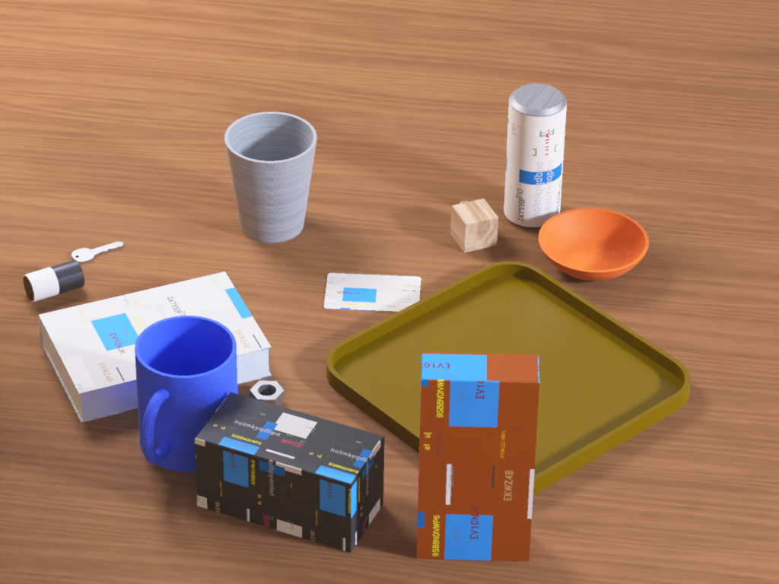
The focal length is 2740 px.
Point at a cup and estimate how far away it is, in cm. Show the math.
Location: (271, 172)
Endpoints: (270, 112), (270, 242)
Apparent span = 242 - 112 = 130 px
Physical span ≈ 12.2 cm
Depth = focal length * physical span / apparent span = 2740 * 12.2 / 130 = 257.1 cm
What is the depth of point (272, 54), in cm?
283.0
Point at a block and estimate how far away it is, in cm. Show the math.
Location: (474, 225)
Endpoints: (468, 201), (479, 249)
Apparent span = sqrt((479 - 468)^2 + (249 - 201)^2) = 49 px
Physical span ≈ 4.6 cm
Depth = focal length * physical span / apparent span = 2740 * 4.6 / 49 = 257.2 cm
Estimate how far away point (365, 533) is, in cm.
224.2
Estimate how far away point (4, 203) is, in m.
2.610
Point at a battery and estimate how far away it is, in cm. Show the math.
Location: (53, 280)
Endpoints: (25, 289), (82, 271)
Apparent span = sqrt((82 - 25)^2 + (289 - 271)^2) = 60 px
Physical span ≈ 5.4 cm
Depth = focal length * physical span / apparent span = 2740 * 5.4 / 60 = 246.6 cm
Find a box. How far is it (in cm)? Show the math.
Location: (477, 455)
Endpoints: (419, 455), (535, 458)
Apparent span = sqrt((535 - 419)^2 + (458 - 455)^2) = 116 px
Physical span ≈ 9.1 cm
Depth = focal length * physical span / apparent span = 2740 * 9.1 / 116 = 214.9 cm
